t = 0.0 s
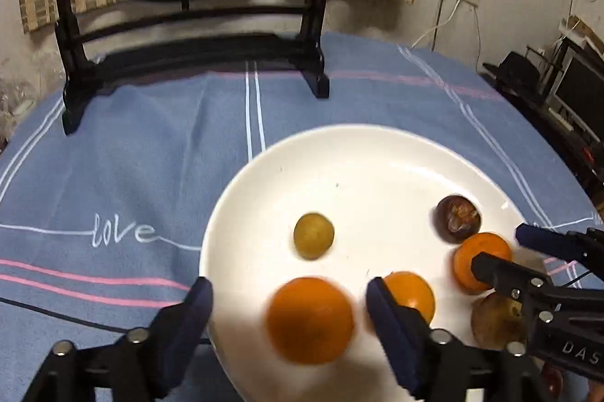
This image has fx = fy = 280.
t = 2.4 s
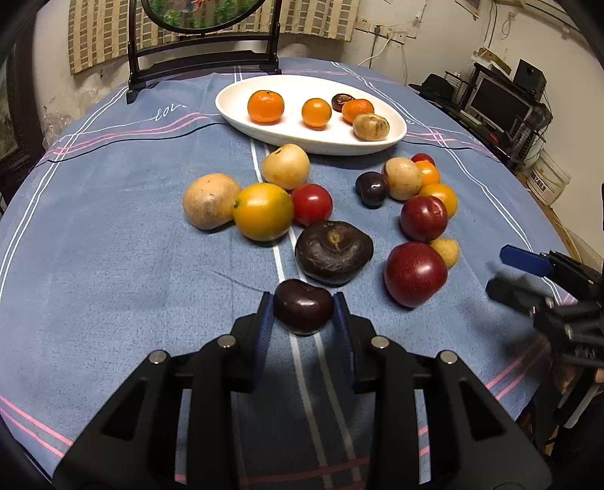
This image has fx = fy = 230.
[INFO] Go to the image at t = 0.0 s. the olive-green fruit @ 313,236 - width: 1.0 in.
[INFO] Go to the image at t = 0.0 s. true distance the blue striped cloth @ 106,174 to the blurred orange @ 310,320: 8.5 in.
